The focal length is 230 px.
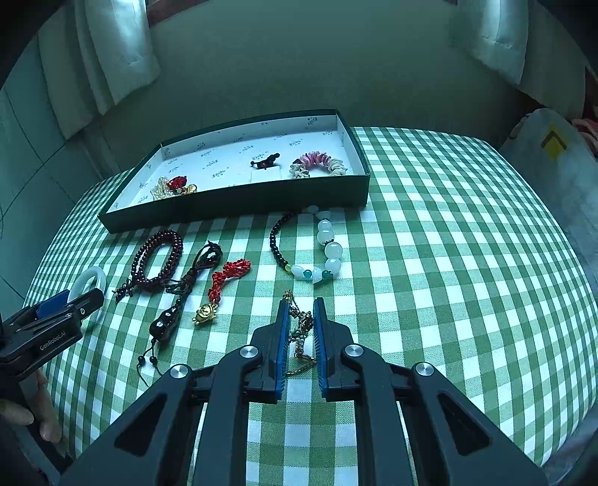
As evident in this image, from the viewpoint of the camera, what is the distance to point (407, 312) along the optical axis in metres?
0.141

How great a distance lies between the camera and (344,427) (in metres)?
0.099

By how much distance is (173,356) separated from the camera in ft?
0.434

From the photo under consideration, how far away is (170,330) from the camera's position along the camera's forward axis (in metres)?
0.141

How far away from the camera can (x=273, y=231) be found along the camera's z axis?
0.196 metres

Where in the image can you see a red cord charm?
[221,284]

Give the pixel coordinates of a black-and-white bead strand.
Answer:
[318, 247]

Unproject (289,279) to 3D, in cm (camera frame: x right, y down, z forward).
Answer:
(-1.1, 2.2, 16.8)

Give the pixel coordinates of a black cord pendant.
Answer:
(176,303)

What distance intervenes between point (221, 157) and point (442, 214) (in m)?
0.308

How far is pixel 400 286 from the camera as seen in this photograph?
0.154m

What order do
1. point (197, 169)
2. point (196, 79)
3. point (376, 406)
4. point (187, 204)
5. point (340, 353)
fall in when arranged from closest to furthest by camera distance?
point (376, 406), point (340, 353), point (187, 204), point (197, 169), point (196, 79)

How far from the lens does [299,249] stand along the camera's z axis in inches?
7.31

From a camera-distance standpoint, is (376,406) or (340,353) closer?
(376,406)

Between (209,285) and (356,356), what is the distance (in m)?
0.137

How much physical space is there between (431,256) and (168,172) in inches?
14.87

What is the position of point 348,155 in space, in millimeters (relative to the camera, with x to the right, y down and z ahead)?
(56, -118, 266)

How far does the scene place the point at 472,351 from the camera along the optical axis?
11.3 cm

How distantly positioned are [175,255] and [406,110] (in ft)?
2.093
